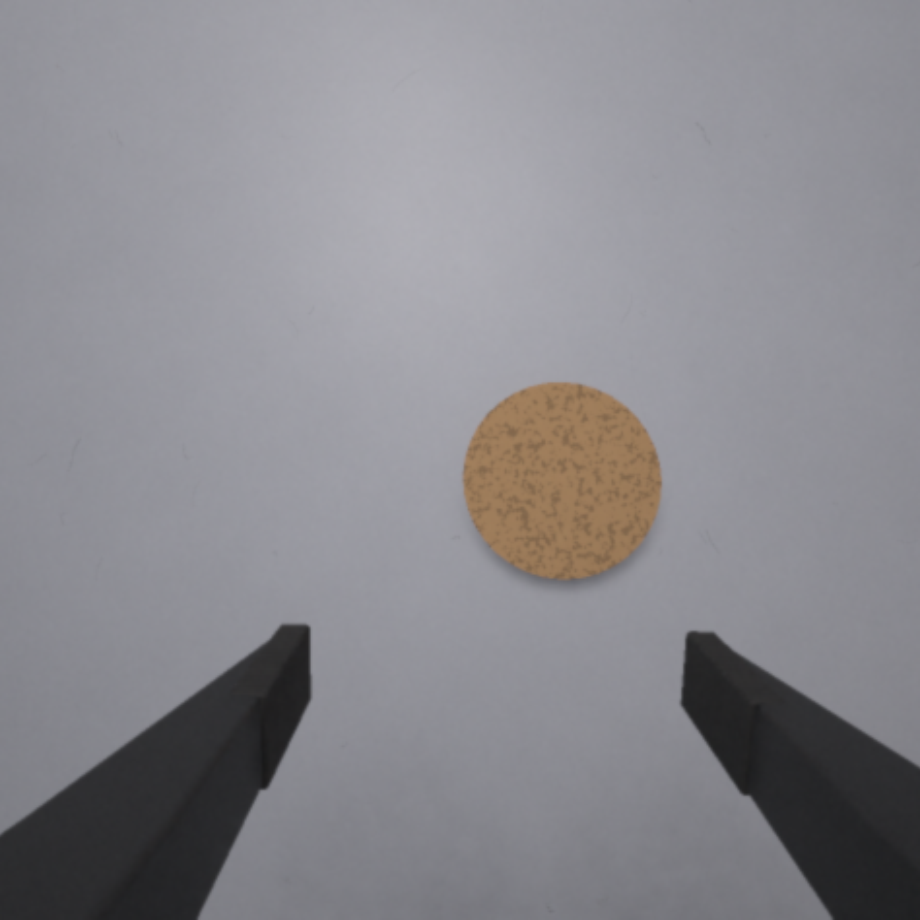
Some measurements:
Prompt: The coaster @ column 561, row 480 — how much sideways and how much up or down to line up? [millimetres]
Response: Right by 34 mm / up by 25 mm

Prompt: Please say if the point at column 210, row 476 is on the left or right of the tool.
Response: Left

Prompt: How far past the fingertips, in the pointing direction, is the coaster @ column 561, row 480? [millimetres]
Response: Approximately 109 mm

Prompt: How far to go forward till I'm level with the point at column 459, row 515? [millimetres]
Response: Approximately 110 mm

